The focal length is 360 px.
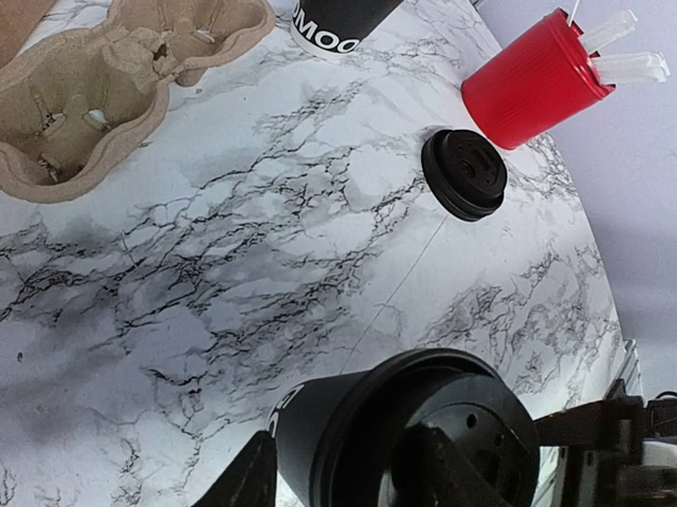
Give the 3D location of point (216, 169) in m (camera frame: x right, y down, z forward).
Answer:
(-0.080, -0.057, 0.208)

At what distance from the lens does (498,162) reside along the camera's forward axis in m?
0.306

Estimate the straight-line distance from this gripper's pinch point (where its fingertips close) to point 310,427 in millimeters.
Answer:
20

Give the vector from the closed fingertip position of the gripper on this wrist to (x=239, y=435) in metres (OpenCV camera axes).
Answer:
(-0.058, 0.042, 0.080)

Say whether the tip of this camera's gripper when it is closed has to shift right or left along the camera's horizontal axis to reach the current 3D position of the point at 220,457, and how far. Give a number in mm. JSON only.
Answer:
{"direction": "left", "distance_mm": 68}

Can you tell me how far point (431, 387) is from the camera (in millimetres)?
95

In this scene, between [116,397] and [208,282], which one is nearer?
[116,397]

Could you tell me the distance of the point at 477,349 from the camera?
27.3cm

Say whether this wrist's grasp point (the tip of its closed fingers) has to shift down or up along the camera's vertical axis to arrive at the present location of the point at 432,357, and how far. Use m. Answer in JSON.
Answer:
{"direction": "up", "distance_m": 0.022}

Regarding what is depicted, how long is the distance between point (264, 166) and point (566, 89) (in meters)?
0.296

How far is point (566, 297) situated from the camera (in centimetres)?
37.0

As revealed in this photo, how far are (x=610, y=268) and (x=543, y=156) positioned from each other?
0.788 ft

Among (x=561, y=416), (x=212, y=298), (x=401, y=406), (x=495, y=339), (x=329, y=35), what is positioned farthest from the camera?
(x=495, y=339)

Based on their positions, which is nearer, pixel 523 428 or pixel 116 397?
pixel 523 428

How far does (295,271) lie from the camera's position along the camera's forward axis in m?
0.216

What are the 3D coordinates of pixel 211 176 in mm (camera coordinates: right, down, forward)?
(-82, -51, 205)

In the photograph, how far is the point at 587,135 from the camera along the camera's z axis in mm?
476

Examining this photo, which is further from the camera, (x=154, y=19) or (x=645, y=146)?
(x=645, y=146)

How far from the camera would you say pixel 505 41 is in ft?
1.825

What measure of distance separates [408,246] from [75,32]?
27.1 cm

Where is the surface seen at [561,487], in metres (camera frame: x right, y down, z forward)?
(0.125, 0.131, 0.151)

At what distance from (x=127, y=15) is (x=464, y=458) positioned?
0.920ft

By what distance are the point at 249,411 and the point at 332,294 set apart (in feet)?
0.289

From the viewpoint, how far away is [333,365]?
21.1 centimetres

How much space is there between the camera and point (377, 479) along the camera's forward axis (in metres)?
0.079

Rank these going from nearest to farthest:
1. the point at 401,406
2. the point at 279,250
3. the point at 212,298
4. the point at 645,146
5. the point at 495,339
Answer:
the point at 401,406 < the point at 212,298 < the point at 279,250 < the point at 495,339 < the point at 645,146

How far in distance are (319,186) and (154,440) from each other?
7.42 inches
